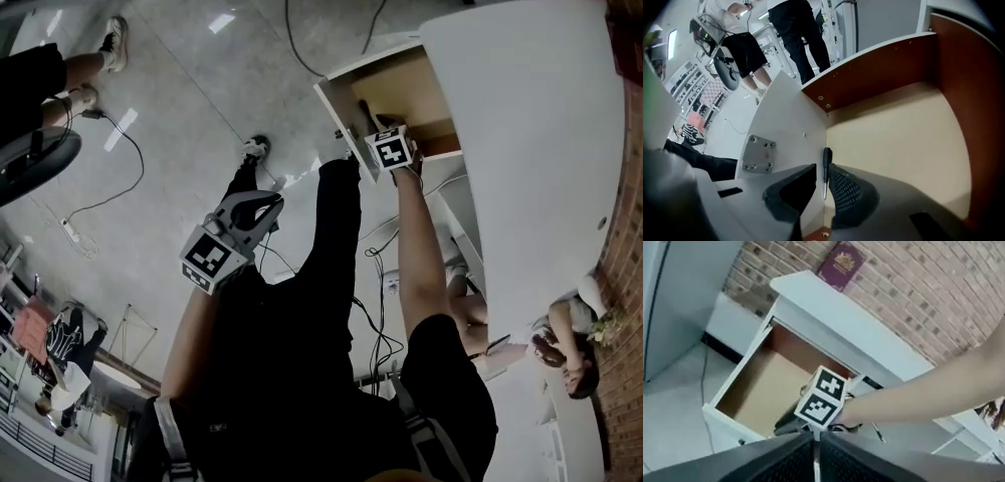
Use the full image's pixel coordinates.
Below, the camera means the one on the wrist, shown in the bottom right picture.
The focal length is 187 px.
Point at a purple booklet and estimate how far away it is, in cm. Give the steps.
Position in the image: (840, 262)
Endpoints: (826, 254), (854, 275)
Apparent size = √((854 − 826)² + (275 − 254)²) = 35 px
Actual size ≈ 16.4 cm
Distance = focal length × actual size / apparent size = 187 × 16.4 / 35 = 87.6 cm
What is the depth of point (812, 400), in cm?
30.7
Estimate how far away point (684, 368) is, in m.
0.877
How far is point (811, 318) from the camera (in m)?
0.424
